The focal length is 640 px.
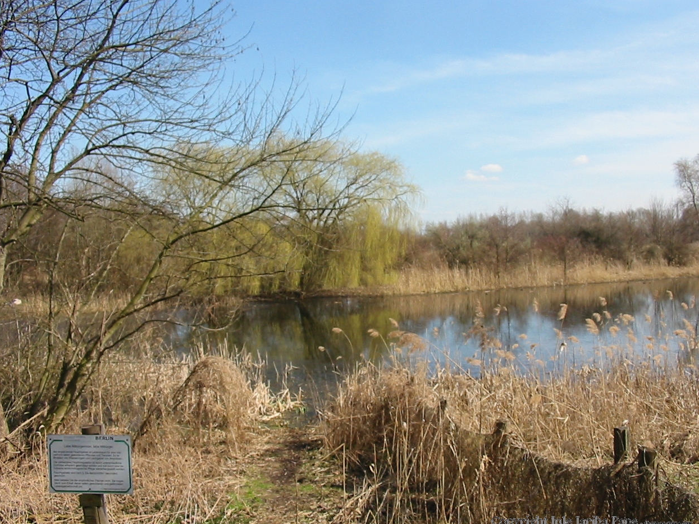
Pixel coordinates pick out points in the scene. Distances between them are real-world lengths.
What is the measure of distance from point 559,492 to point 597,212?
108 feet

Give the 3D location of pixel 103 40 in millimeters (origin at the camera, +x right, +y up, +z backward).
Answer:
(-1923, 1728, -4972)

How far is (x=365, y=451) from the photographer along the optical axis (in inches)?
235

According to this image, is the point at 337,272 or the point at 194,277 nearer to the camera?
the point at 194,277

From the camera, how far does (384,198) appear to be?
24.2 m

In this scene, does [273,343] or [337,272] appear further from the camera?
[337,272]

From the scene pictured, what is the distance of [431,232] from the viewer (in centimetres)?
3012

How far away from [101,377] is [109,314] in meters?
0.73

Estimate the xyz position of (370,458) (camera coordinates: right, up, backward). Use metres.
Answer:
(0.20, -1.81, -5.85)

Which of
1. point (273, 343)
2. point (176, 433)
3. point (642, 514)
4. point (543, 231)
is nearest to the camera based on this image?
point (642, 514)

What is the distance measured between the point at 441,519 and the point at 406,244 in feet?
69.3

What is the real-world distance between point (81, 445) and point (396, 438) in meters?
3.06

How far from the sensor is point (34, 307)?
6.67 m

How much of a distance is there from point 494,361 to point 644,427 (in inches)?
99.6

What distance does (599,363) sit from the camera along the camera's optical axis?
914 cm

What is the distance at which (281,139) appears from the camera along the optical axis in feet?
21.8

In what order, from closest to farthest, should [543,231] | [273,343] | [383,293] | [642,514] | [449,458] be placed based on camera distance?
[642,514], [449,458], [273,343], [383,293], [543,231]

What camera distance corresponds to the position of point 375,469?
5157 mm

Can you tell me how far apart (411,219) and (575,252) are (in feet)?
28.1

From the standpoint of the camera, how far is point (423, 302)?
2137 centimetres

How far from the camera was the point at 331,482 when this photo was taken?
5.48 meters

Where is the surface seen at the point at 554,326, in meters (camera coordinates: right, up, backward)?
(4.55, -1.44, -14.12)

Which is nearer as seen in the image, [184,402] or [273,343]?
[184,402]
